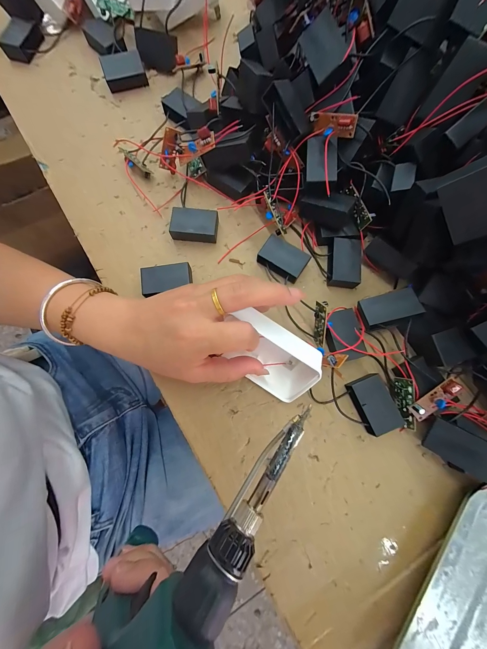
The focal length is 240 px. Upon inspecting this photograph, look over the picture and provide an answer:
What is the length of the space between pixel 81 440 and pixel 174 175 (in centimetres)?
33.7

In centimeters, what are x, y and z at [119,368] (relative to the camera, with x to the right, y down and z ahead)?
(-19.3, 6.8, 37.2)

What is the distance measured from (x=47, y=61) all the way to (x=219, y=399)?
48.2 centimetres

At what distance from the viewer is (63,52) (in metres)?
0.315

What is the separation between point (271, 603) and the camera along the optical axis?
0.855 metres

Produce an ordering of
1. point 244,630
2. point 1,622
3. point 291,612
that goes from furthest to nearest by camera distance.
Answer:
point 244,630, point 291,612, point 1,622

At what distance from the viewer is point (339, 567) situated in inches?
7.85

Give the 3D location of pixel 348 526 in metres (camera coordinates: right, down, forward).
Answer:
(0.091, 0.174, 0.206)

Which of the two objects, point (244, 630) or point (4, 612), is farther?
point (244, 630)

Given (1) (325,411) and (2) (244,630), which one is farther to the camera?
(2) (244,630)

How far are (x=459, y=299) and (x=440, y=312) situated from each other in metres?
0.017

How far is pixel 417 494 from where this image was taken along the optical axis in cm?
21.3

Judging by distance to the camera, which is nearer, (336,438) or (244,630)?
(336,438)

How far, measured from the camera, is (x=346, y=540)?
8.04 inches

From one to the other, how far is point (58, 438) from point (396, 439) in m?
0.344

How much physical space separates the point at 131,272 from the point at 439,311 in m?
0.310

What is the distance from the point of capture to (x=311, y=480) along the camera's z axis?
0.213 m

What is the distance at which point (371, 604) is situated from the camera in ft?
0.637

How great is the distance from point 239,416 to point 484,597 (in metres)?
0.241

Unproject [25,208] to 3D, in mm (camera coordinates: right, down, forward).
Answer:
(-695, -370, 764)

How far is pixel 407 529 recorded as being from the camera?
207mm

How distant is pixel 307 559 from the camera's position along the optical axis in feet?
0.658

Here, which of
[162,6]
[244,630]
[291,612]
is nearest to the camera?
[291,612]
